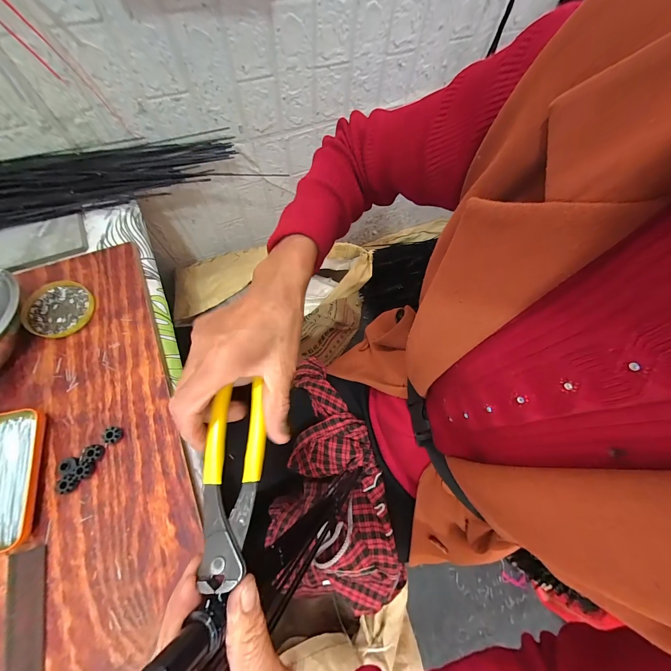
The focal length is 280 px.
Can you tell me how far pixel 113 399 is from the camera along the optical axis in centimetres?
36.5

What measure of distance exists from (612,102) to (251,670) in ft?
1.115

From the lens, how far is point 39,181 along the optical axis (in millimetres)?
476

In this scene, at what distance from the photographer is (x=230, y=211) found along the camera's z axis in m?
0.768

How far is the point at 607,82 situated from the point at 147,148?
657 millimetres

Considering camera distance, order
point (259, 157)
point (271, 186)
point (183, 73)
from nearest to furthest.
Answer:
1. point (183, 73)
2. point (259, 157)
3. point (271, 186)

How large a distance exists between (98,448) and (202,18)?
0.634m

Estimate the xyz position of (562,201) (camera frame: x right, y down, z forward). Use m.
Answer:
(0.108, -0.064, 0.136)

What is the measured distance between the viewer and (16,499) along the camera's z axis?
0.319 metres

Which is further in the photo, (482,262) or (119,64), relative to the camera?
(119,64)

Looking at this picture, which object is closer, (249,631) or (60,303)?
(249,631)

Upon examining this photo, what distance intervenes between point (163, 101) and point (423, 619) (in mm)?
1522

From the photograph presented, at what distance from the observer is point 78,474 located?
0.326 meters

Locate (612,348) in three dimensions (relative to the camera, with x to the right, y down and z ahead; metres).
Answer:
(0.132, 0.006, 0.135)

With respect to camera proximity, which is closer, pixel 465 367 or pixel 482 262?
pixel 482 262

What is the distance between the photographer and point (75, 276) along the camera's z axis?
43.4cm

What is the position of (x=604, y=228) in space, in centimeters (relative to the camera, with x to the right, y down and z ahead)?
(11.9, -4.7, 12.7)

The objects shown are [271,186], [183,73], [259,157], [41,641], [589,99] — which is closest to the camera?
[589,99]

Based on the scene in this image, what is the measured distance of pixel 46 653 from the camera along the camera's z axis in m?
0.277

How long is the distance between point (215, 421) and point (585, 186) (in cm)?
26.5

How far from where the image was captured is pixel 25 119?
0.458 meters

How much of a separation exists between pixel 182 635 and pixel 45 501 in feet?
0.974

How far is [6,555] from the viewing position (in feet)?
0.971
